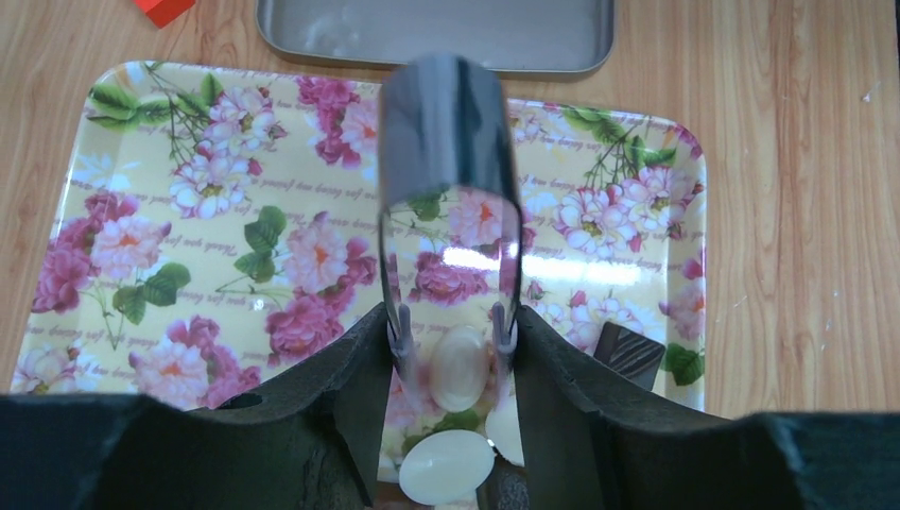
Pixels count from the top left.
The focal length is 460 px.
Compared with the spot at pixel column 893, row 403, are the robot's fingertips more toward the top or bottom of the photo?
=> top
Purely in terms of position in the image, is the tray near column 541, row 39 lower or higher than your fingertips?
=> higher
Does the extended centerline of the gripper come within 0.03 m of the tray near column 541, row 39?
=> no
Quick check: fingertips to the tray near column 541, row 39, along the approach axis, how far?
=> 16.2 cm
